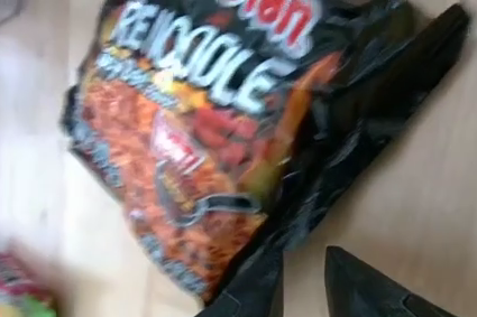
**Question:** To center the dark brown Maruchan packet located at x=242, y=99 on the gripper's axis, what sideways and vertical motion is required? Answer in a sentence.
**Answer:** The in-plane displacement from the gripper axis to the dark brown Maruchan packet located at x=242, y=99 amounts to 19 mm left and 49 mm up.

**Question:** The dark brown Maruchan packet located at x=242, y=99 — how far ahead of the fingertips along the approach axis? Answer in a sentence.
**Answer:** The approach-axis offset between the TCP and the dark brown Maruchan packet located at x=242, y=99 is 11 mm.

